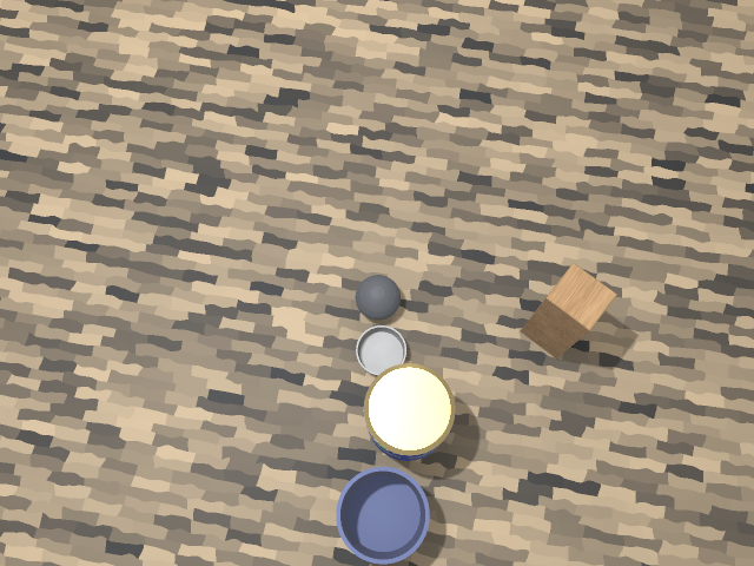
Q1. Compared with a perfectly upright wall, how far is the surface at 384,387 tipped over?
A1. 89°

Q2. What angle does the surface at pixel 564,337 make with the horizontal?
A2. 90°

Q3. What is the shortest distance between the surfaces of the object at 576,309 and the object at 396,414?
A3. 0.100 metres

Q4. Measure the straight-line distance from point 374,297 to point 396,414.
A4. 0.133 metres

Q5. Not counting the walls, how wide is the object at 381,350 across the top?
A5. 0.044 metres

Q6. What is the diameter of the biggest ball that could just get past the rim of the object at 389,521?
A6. 0.070 metres

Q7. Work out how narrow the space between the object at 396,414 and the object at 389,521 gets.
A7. 0.010 metres

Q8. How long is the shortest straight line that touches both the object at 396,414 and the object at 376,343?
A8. 0.007 metres

